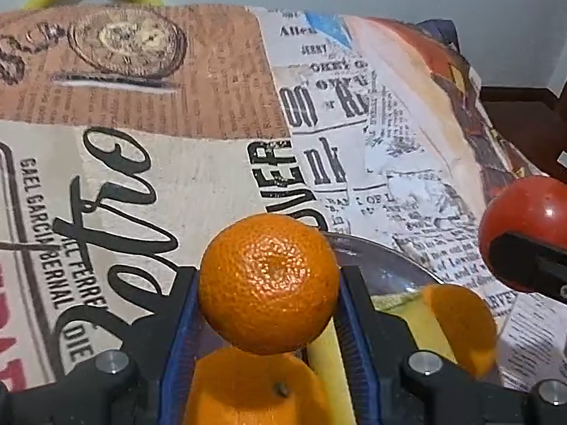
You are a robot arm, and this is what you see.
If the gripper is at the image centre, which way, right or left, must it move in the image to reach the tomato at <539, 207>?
Right.
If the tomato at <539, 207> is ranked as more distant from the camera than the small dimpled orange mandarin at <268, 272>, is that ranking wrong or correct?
Correct.
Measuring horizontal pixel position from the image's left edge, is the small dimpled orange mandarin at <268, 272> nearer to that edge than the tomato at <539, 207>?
Yes.
